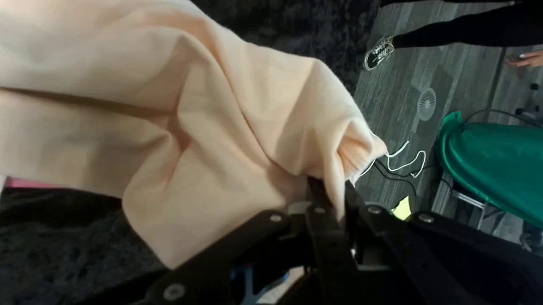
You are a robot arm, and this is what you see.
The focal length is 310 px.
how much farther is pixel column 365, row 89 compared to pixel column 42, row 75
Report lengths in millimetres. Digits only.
1383
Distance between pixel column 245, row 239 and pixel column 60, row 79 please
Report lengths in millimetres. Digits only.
137
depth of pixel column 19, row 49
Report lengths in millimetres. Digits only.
160
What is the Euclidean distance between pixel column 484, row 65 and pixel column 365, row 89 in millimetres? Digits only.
1244
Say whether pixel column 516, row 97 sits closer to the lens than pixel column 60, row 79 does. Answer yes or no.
No
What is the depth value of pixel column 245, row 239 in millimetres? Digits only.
107
